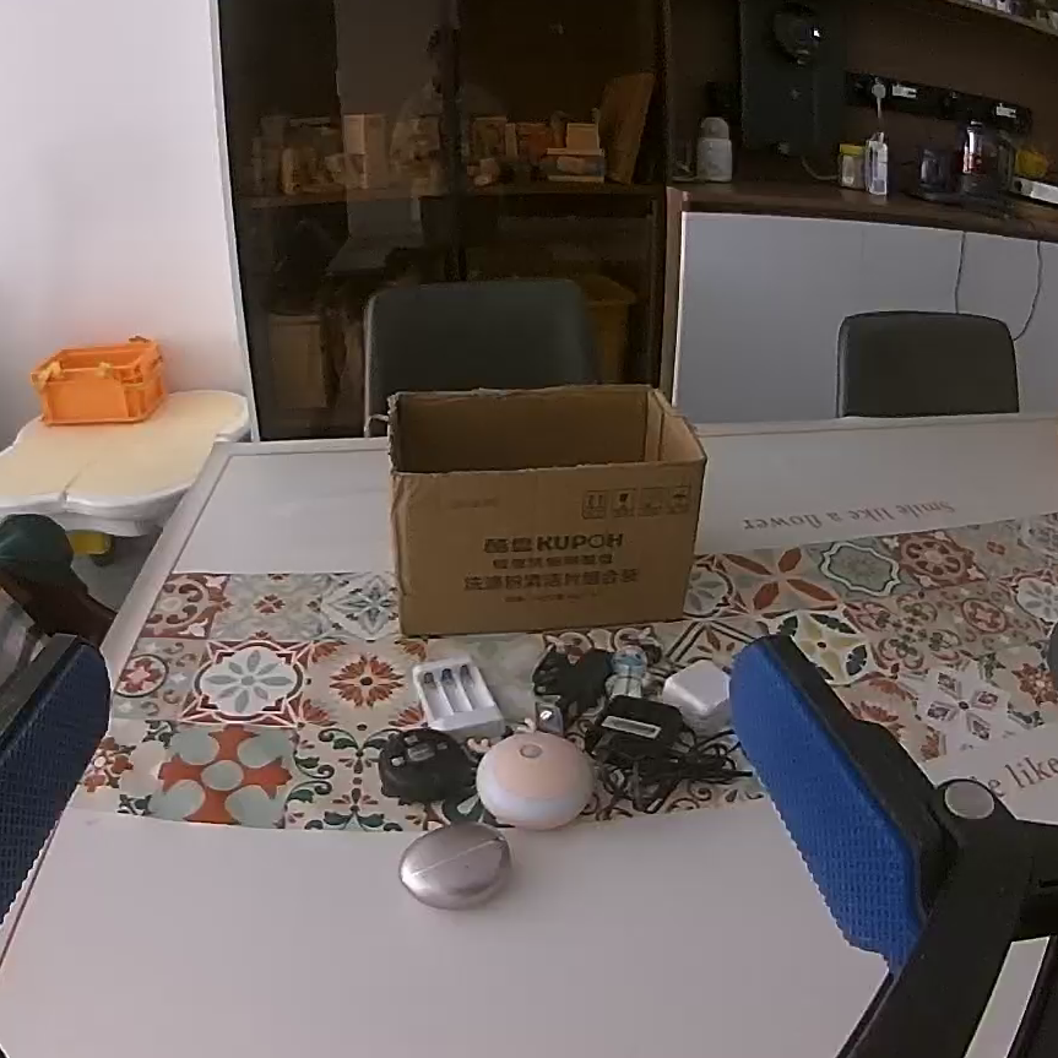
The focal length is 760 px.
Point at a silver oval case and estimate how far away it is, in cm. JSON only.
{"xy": [456, 866], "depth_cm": 35.7}
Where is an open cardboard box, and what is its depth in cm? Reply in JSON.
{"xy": [546, 526], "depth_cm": 52.9}
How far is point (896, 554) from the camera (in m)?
0.63
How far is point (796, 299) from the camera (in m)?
1.30
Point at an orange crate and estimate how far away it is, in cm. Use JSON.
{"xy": [98, 379], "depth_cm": 162.7}
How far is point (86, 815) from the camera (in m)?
0.41
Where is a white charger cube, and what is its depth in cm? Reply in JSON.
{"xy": [699, 688], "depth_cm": 46.7}
